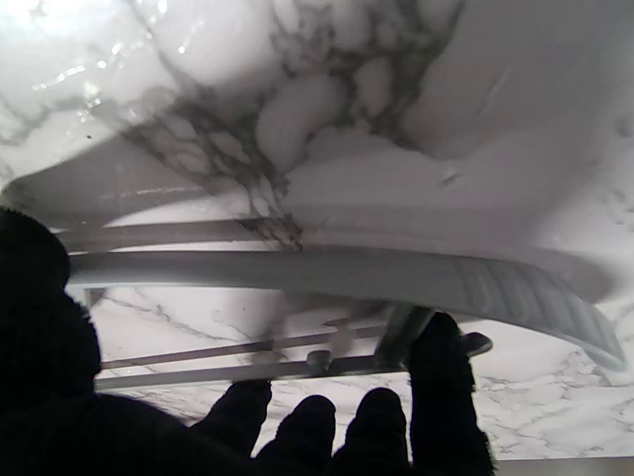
Measured in 3D, the distance from the point at (615, 79) to the point at (362, 188) is 2.0 inches.
In camera coordinates, the point at (362, 188) has a depth of 3.7 inches.
The depth at the point at (615, 79) is 3.0 inches.
The camera sees the point at (392, 49) at a depth of 2.7 inches.
Measured from the camera, the point at (481, 86) is 3.0 inches away.
The camera is separated from the point at (273, 146) by 3.2 inches.
The distance between the lens and the point at (8, 196) is 3.5 inches.
